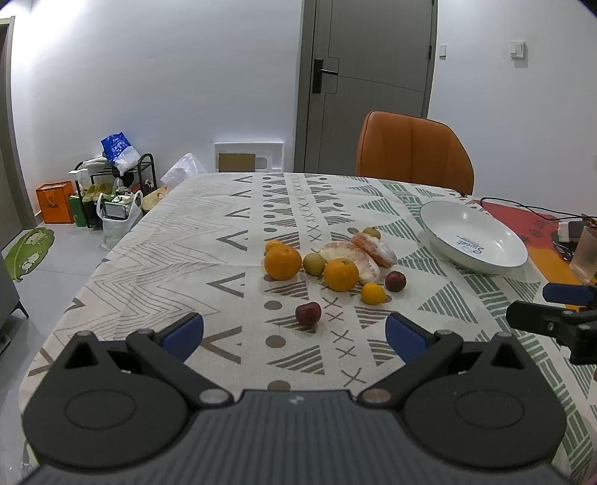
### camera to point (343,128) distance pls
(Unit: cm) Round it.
162 cm

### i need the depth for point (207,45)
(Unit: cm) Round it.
128 cm

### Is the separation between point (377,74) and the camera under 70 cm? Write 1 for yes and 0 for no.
0

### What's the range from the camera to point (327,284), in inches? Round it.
12 in

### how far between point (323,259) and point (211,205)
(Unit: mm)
242 mm

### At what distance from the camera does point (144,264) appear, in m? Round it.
0.31 m

